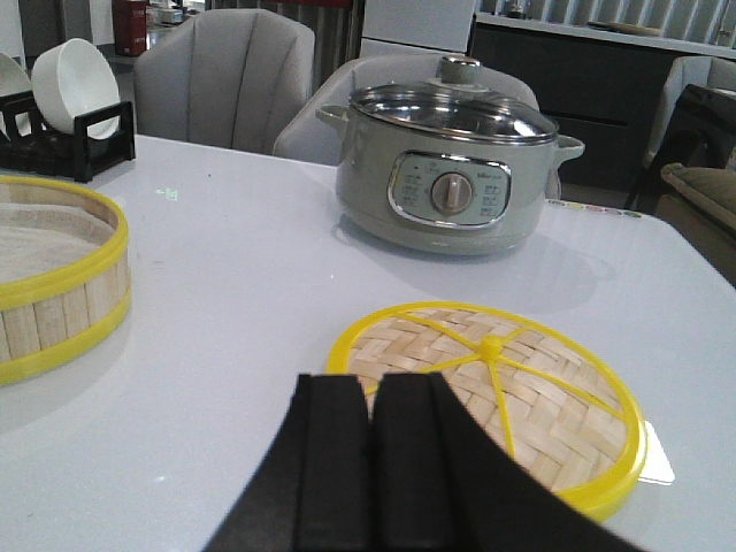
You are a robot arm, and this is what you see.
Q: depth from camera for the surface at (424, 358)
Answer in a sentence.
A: In this image, the depth of the surface at (424, 358) is roughly 39.0 cm.
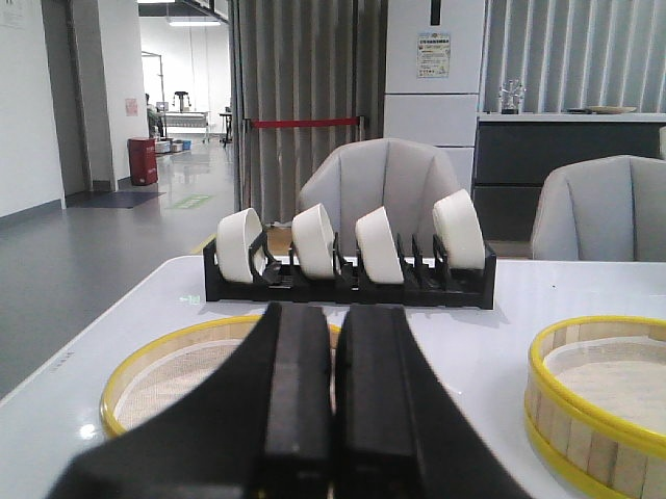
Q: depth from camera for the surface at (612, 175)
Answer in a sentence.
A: In this image, the depth of the surface at (612, 175) is roughly 109.0 cm.
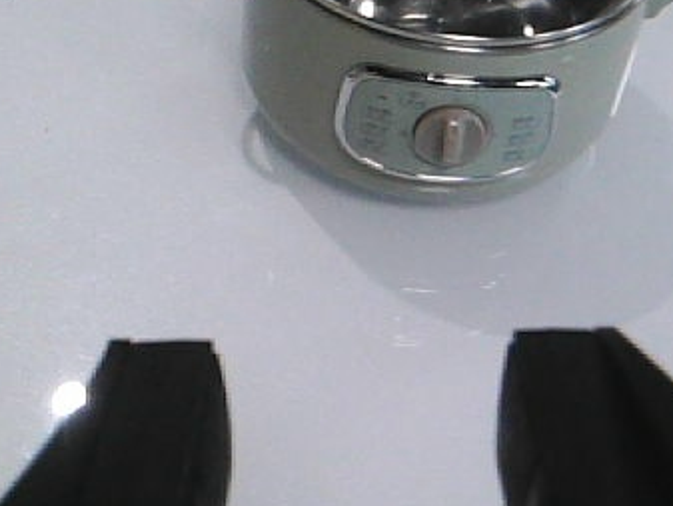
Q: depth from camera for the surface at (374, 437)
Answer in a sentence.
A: In this image, the depth of the surface at (374, 437) is roughly 50.8 cm.
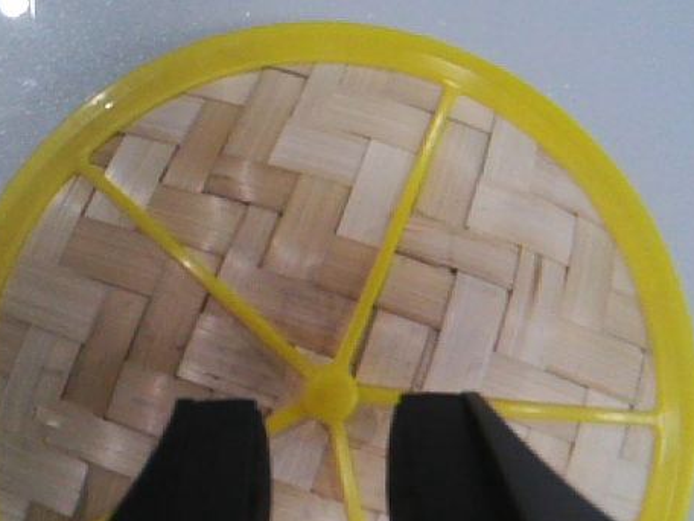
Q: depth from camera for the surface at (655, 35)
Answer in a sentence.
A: In this image, the depth of the surface at (655, 35) is roughly 26.2 cm.
